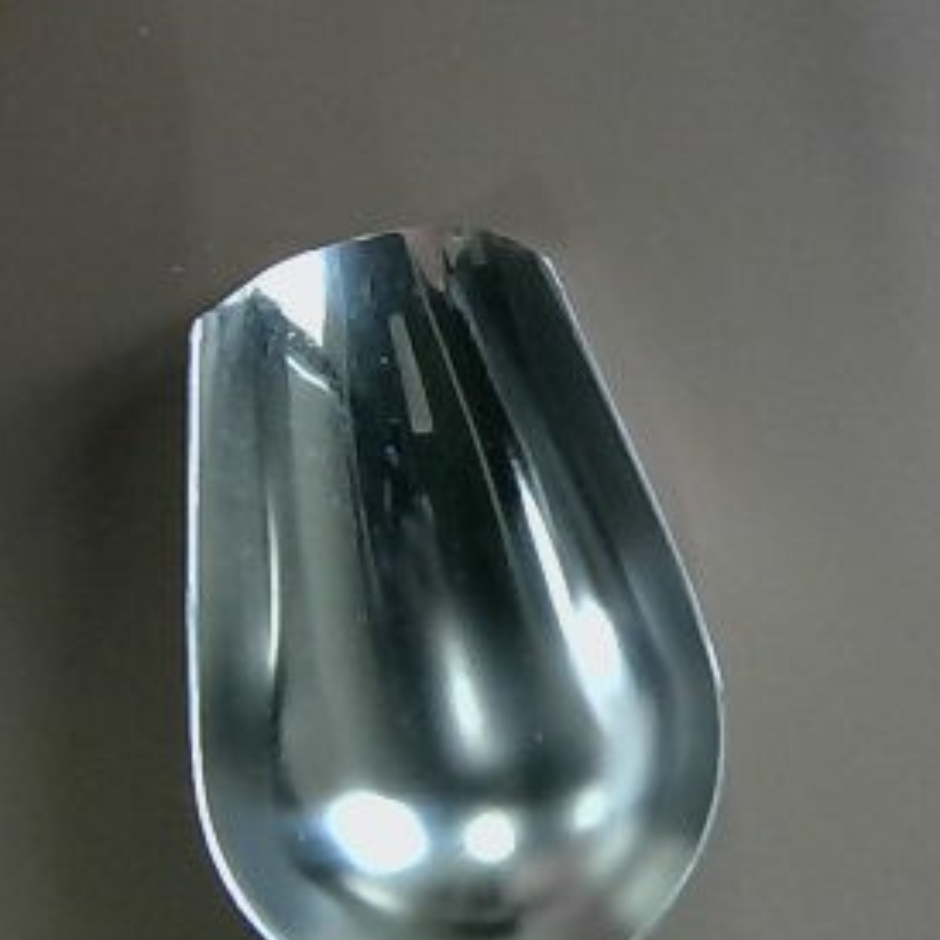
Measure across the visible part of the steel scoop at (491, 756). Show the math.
True size: about 9.9 cm
Edges: (193, 756), (722, 756)
Size in pixels = 722 - 193 = 529 px
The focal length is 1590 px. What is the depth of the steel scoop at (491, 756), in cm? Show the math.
Distance = focal length * true size / size in pixels = 1590 * 9.9 / 529 = 29.8 cm
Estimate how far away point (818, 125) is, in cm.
32.8
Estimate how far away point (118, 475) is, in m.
0.326
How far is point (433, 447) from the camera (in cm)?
31.0
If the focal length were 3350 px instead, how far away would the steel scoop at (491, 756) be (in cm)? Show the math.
Distance = focal length * true size / size in pixels = 3350 * 9.9 / 529 = 62.7 cm
